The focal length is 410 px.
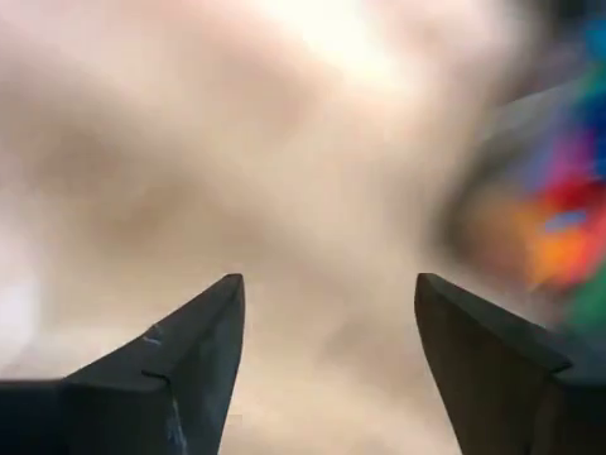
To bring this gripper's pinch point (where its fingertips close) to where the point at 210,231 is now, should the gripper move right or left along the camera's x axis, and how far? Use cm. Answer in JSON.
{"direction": "left", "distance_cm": 5.4}

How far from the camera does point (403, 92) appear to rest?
22.9cm

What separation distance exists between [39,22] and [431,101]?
19.5 cm

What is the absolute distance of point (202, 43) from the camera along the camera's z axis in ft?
0.624

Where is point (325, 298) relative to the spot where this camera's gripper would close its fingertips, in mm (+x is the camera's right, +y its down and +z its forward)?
(2, 20, 110)

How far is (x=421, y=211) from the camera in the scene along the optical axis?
0.237 m

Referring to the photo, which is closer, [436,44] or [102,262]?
[102,262]

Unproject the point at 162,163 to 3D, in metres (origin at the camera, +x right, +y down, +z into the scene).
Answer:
(-0.064, -0.029, 0.187)

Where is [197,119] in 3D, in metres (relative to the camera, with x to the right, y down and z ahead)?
(-0.049, -0.050, 0.192)

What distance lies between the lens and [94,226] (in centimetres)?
17.9

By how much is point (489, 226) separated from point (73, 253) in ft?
0.677

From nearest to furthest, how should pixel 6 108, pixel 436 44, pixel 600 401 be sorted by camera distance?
1. pixel 600 401
2. pixel 6 108
3. pixel 436 44

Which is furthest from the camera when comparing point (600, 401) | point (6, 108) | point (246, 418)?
point (246, 418)

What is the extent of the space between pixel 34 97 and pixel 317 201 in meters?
0.134

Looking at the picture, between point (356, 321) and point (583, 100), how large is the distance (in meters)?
0.168

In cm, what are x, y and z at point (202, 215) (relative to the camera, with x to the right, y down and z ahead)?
(-4.8, -0.6, 19.5)

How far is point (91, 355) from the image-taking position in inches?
7.16

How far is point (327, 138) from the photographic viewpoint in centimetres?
21.5

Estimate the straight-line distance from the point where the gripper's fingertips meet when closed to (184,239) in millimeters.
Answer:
107

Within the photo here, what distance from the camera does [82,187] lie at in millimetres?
177

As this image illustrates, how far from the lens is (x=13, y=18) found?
0.164 m

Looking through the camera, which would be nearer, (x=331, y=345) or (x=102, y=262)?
(x=102, y=262)

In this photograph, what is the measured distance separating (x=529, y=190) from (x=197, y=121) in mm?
168

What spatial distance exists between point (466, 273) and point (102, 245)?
0.661 ft

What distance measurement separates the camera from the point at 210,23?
19.1cm

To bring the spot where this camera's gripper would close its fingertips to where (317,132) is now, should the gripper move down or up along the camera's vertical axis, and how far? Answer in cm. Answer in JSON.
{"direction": "up", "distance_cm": 6.7}

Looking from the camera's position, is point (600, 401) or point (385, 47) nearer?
point (600, 401)
